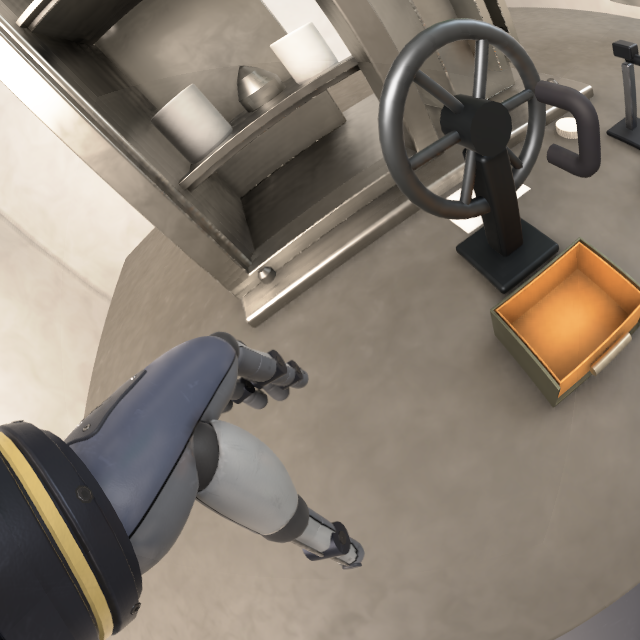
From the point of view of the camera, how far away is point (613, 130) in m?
0.33

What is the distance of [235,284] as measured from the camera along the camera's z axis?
0.55m

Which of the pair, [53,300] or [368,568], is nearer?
[368,568]

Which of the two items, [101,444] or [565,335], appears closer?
[101,444]

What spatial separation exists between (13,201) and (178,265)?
3.00 m

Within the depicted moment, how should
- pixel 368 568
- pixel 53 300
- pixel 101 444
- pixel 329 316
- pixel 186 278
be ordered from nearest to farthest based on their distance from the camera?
pixel 101 444 < pixel 368 568 < pixel 329 316 < pixel 186 278 < pixel 53 300

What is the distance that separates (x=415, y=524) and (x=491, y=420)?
0.12m

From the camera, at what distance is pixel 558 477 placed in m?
0.21

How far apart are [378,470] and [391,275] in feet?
0.85

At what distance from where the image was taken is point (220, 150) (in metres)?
0.44

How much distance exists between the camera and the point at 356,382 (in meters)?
0.39

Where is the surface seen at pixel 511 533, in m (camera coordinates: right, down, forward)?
(0.165, 0.184, 0.209)

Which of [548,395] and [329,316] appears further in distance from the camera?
[329,316]

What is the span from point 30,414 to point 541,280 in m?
2.77

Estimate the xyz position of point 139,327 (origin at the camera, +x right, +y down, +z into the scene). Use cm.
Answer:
(-52.1, 2.2, 85.6)

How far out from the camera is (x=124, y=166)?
363 mm

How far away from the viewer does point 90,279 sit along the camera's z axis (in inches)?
116.46

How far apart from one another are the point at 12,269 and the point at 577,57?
3826mm

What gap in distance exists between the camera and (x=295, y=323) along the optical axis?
1.640ft

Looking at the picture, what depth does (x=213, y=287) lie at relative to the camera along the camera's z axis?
0.71m

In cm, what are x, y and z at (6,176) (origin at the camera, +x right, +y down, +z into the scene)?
(-299.2, -137.0, 191.0)

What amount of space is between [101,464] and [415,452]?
0.30m

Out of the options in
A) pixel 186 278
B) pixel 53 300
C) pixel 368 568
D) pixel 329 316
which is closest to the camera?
pixel 368 568
